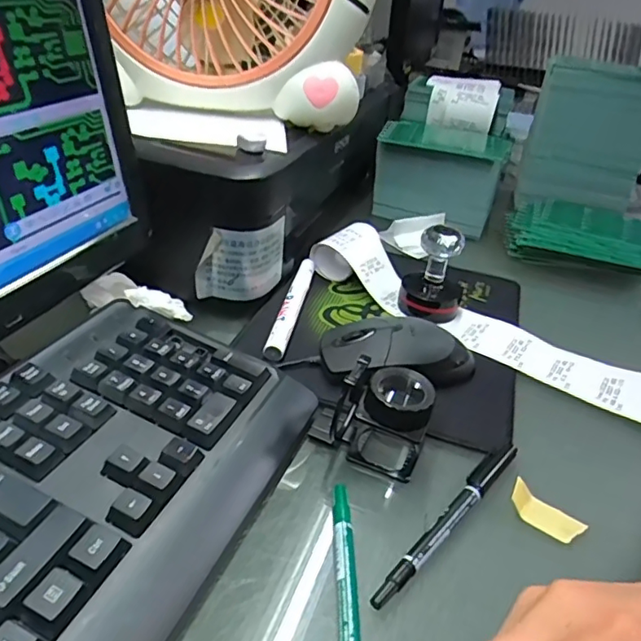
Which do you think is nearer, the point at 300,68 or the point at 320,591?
the point at 320,591

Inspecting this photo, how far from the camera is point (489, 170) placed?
57.9cm

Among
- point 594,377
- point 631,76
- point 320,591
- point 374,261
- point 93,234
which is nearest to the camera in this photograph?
point 320,591

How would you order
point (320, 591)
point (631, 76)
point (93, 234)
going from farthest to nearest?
1. point (631, 76)
2. point (93, 234)
3. point (320, 591)

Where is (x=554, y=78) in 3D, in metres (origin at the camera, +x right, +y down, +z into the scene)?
(0.277, -0.286, 0.656)

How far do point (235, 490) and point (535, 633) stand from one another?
0.17 m

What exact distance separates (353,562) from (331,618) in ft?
0.09

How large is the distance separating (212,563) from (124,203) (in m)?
0.24

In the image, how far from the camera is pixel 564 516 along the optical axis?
315 mm

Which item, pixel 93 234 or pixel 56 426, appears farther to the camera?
pixel 93 234

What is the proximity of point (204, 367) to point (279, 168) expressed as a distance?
0.540 ft

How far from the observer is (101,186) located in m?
0.36

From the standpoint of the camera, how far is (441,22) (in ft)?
4.94

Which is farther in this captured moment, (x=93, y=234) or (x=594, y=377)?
(x=594, y=377)

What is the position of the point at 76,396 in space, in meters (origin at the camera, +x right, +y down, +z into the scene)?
(-0.135, 0.042, 0.307)

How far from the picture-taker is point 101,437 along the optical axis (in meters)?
0.30

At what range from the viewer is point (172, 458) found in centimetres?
28.7

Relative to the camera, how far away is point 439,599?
26.8 centimetres

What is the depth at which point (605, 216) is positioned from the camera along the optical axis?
2.174 ft

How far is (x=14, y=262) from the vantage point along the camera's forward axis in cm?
30.7

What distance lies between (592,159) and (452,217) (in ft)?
0.75

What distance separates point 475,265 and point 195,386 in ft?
1.16

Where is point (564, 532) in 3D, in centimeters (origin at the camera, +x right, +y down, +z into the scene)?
(13.6, 11.8, 30.7)
